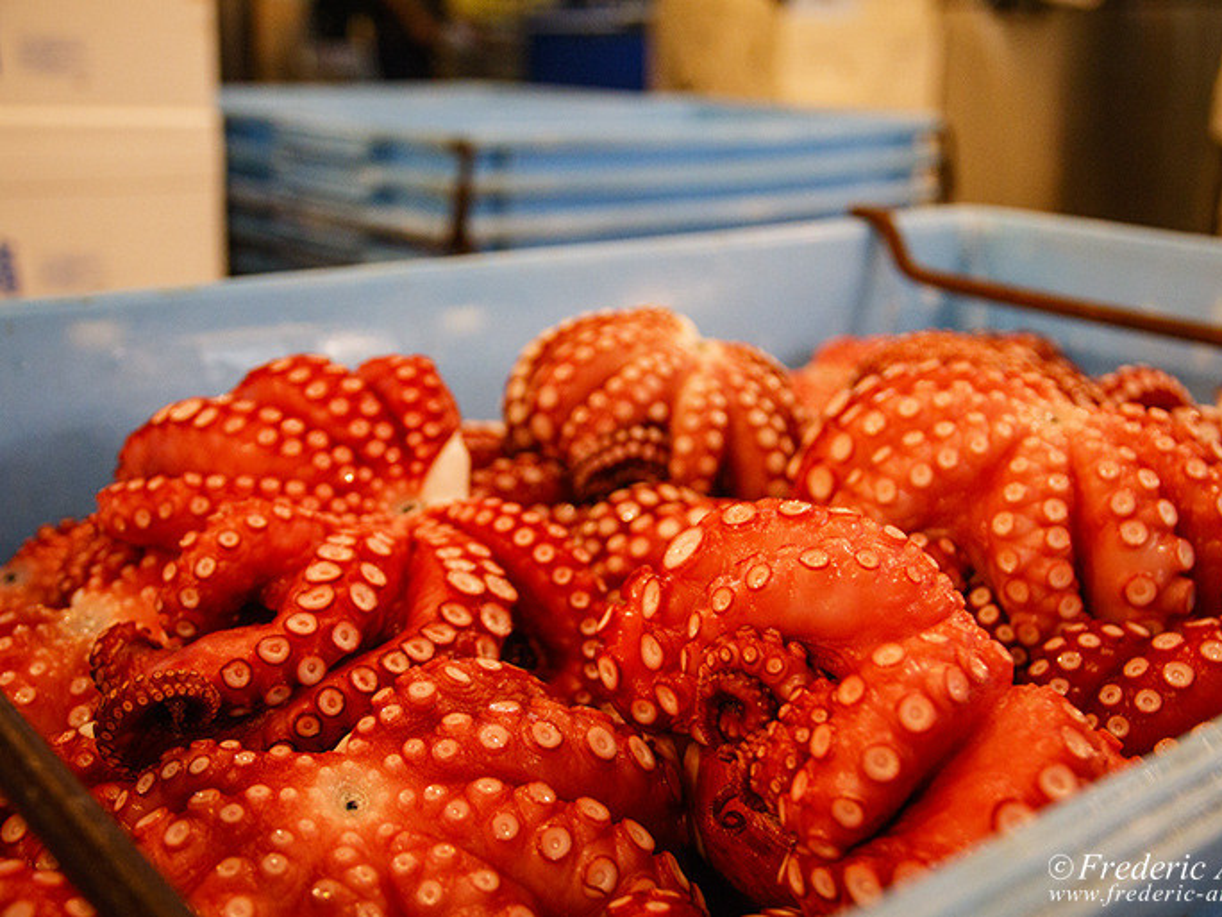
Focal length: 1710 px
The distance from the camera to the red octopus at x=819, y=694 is 78.4 centimetres.
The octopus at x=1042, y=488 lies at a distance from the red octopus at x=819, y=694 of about 24.2 centimetres.
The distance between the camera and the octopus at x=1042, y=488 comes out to 96.0 centimetres.
